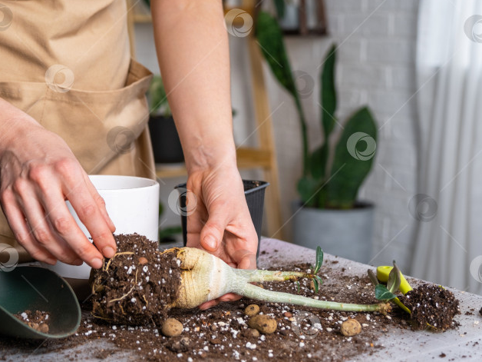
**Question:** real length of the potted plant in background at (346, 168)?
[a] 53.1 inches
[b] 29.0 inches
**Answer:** b

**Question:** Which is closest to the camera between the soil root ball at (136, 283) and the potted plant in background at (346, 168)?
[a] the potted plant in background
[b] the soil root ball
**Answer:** b

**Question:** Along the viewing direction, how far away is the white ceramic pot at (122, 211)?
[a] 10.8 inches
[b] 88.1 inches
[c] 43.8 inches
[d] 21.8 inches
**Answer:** c

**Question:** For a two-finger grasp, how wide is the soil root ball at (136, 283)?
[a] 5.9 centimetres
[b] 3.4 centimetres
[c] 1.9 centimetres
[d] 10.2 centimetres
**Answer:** d

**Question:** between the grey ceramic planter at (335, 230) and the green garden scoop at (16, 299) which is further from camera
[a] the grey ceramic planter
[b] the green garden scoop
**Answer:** a

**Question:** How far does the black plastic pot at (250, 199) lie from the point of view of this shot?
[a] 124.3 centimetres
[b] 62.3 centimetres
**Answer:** a

